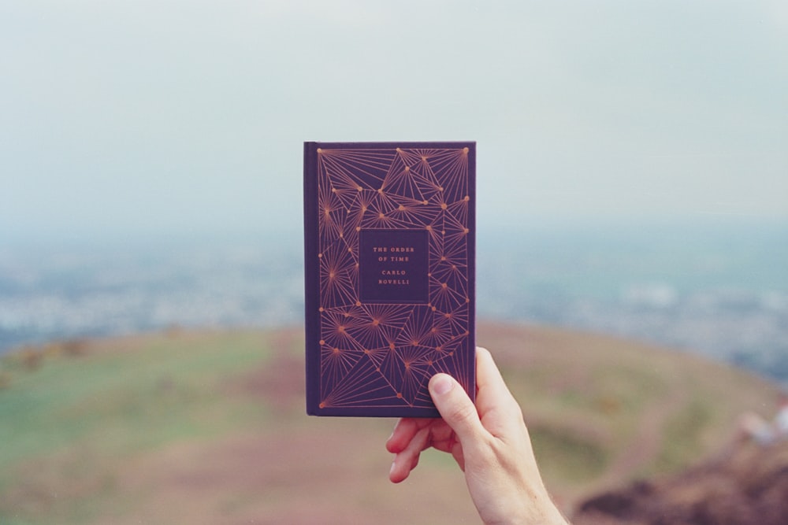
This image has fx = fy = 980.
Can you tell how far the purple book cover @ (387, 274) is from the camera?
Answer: The purple book cover @ (387, 274) appears at a camera distance of 0.667 meters.
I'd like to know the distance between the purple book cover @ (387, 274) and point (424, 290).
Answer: A straight line from the purple book cover @ (387, 274) to point (424, 290) would be 0.028 meters long.
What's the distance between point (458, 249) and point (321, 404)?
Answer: In the real scene, point (458, 249) and point (321, 404) are separated by 0.142 meters, point to point.
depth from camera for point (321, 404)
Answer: The estimated depth of point (321, 404) from the camera is 0.671 meters.
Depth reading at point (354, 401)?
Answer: The depth at point (354, 401) is 0.669 meters.
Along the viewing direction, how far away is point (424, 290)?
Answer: From the lens, point (424, 290) is about 0.665 meters away.
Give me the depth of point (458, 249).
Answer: The camera sees point (458, 249) at a depth of 0.661 meters.
